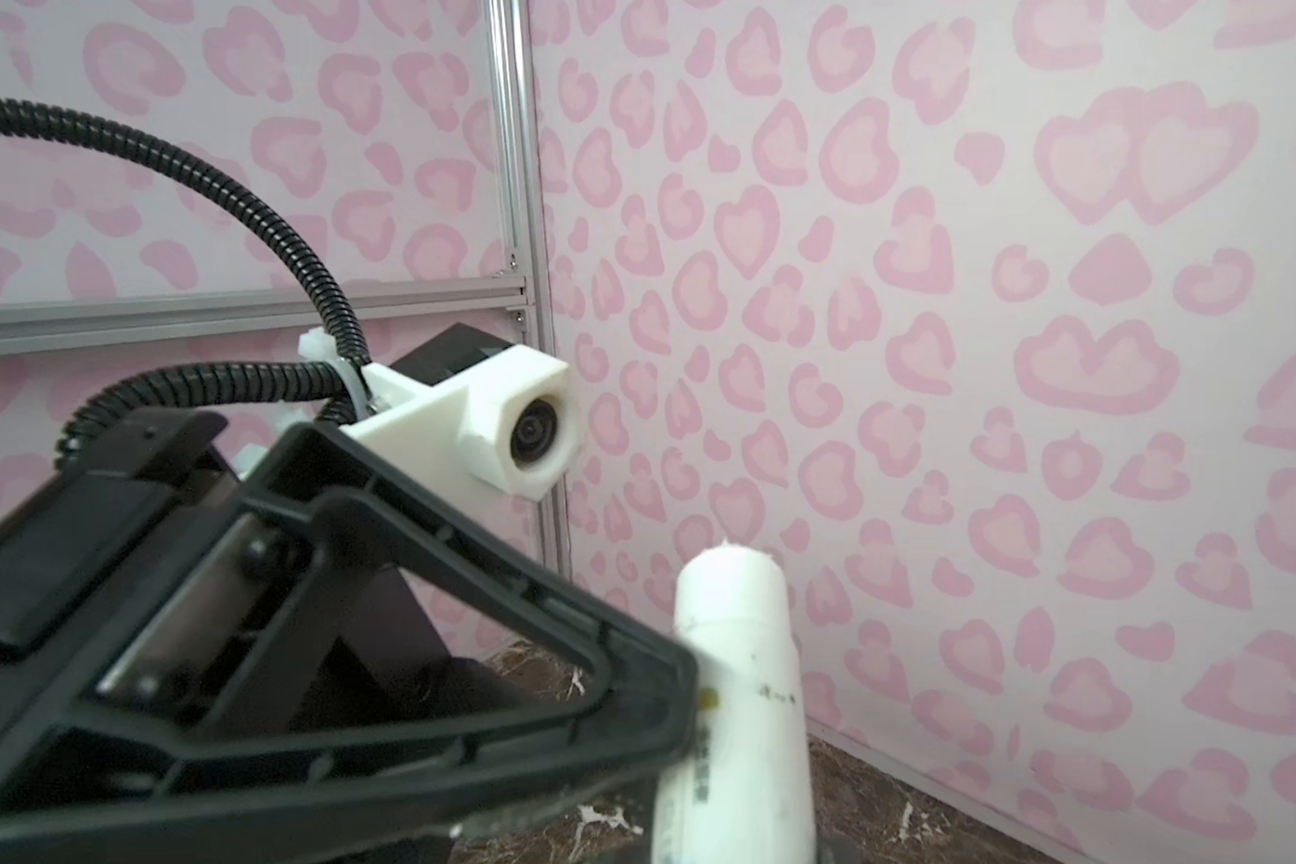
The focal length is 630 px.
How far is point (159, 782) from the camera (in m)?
0.075
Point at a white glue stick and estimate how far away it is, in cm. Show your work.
Location: (733, 846)
Opposite edges: (657, 787), (810, 787)
Apparent span = 810 - 657 = 153 px
Real span ≈ 2.2 cm
Depth = focal length * real span / apparent span = 630 * 2.2 / 153 = 9.1 cm
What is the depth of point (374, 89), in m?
0.605
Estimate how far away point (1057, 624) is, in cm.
50.5
